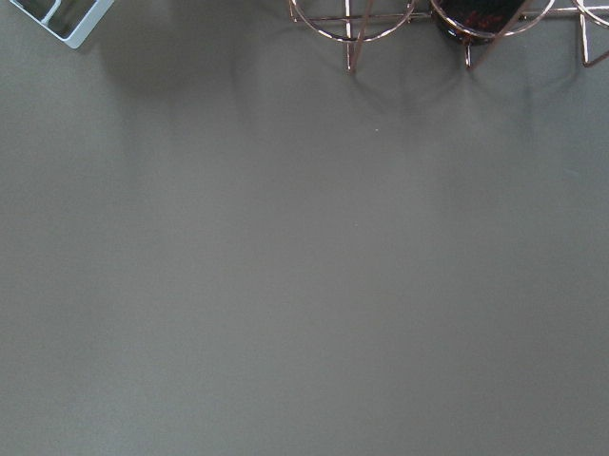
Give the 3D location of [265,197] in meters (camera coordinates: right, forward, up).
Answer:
(-0.031, 0.342, 0.026)

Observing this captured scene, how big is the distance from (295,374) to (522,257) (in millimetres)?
193

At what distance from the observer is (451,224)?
0.335 m

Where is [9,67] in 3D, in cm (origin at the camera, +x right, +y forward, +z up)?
(-23.7, 35.3, 13.1)

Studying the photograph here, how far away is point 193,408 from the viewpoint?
34.0cm

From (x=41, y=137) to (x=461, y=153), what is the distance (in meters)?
0.329

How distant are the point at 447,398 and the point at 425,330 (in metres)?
0.053

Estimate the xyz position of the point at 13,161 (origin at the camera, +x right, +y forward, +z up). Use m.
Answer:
(-0.232, 0.351, 0.056)

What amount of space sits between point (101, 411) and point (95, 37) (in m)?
0.295

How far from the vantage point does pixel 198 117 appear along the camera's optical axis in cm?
34.6

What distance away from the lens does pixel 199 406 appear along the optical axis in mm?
339

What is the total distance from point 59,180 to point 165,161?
86mm

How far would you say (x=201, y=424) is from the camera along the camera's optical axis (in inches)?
13.35

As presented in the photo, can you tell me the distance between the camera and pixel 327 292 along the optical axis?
1.108 feet

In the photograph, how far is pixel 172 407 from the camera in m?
0.340

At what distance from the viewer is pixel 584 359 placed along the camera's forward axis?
32.8cm

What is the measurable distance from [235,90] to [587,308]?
314 mm

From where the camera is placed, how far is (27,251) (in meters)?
0.349
